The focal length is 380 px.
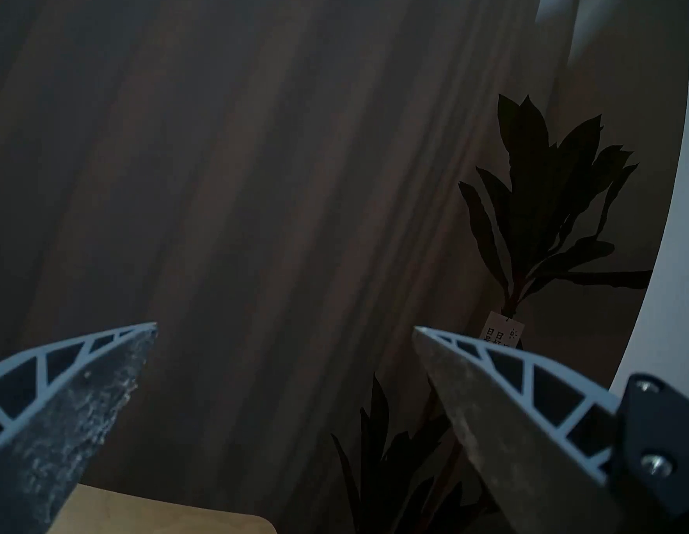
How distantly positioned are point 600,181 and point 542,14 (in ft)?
2.579

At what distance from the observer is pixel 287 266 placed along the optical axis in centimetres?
89.0

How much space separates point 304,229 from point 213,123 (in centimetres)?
32.2

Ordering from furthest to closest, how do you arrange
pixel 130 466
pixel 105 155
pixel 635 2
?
pixel 635 2 → pixel 130 466 → pixel 105 155

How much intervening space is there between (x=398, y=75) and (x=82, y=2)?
778mm

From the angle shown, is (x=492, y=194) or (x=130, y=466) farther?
(x=492, y=194)

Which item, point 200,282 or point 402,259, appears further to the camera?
point 402,259

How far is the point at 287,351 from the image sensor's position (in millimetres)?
927

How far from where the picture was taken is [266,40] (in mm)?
797

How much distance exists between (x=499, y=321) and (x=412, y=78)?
649 mm

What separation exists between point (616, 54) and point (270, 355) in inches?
57.38

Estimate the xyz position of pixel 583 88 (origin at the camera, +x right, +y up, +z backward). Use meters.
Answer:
(0.844, 0.599, -1.243)

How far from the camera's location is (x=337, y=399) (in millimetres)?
1001

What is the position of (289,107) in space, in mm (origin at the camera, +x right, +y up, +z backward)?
(-121, 369, -840)

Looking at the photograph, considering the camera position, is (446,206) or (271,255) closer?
(271,255)

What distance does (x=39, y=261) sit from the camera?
661mm

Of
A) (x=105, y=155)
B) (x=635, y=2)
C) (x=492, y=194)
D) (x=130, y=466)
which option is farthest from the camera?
(x=635, y=2)

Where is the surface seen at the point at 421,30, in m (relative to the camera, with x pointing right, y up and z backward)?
(0.226, 0.642, -0.976)

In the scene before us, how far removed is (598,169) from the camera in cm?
81.9

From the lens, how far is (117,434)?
772mm

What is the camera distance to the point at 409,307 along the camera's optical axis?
41.97 inches

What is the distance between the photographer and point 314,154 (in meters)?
0.890

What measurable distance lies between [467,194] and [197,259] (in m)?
0.641
